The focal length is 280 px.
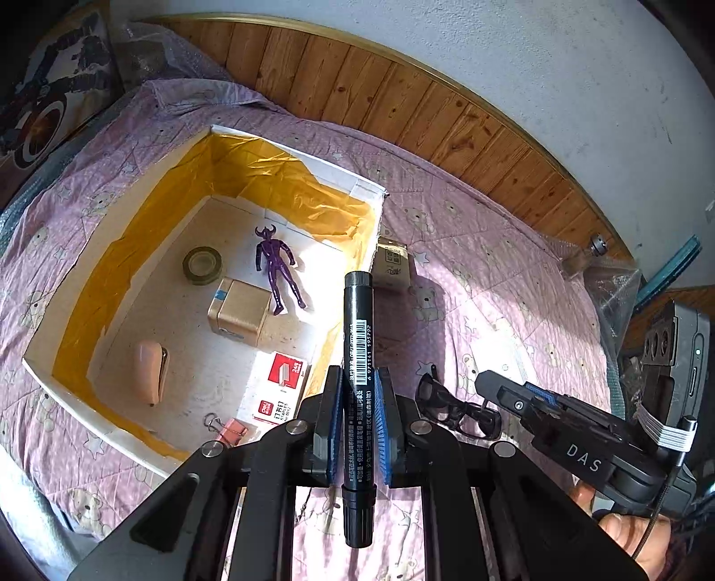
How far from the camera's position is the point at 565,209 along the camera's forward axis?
59.0cm

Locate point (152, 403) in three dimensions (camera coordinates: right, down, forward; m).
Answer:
(-0.192, 0.094, 0.192)

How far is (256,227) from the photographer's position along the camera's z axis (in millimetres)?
327

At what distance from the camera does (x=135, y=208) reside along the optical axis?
0.186 metres

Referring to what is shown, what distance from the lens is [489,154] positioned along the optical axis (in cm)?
53.6

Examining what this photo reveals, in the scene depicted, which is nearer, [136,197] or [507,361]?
[136,197]

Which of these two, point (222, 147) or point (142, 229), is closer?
point (142, 229)

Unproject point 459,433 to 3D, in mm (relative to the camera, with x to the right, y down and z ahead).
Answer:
(134, 171, 314)

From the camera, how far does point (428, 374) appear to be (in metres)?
0.321

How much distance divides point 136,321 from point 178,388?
0.092m

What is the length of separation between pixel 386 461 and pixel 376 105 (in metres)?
0.644

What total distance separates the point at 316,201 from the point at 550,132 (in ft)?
1.950

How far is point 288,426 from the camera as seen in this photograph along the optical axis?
80 millimetres

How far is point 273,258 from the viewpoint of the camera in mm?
315

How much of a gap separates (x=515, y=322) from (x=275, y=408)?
1.462 ft

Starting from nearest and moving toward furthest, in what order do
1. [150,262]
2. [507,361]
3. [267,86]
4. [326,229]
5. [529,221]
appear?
[150,262] < [326,229] < [507,361] < [267,86] < [529,221]

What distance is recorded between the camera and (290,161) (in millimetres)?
272

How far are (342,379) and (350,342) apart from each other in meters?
0.017

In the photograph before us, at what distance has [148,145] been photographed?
32.6 cm

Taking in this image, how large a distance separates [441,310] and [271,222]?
10.95 inches

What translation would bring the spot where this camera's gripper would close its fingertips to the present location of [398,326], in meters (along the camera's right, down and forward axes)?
(0.054, -0.004, 0.226)

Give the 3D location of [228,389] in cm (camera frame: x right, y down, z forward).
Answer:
(-13.0, 8.7, 24.4)

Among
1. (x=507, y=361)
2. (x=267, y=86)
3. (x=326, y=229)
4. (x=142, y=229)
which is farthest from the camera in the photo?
(x=267, y=86)

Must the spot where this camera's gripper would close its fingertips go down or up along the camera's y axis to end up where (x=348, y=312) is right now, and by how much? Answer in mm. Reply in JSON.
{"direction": "up", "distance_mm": 31}

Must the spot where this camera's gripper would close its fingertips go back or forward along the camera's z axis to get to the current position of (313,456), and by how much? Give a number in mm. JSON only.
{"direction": "back", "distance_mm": 59}

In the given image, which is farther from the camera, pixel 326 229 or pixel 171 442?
pixel 326 229

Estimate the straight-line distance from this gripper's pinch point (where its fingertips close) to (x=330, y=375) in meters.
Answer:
0.021
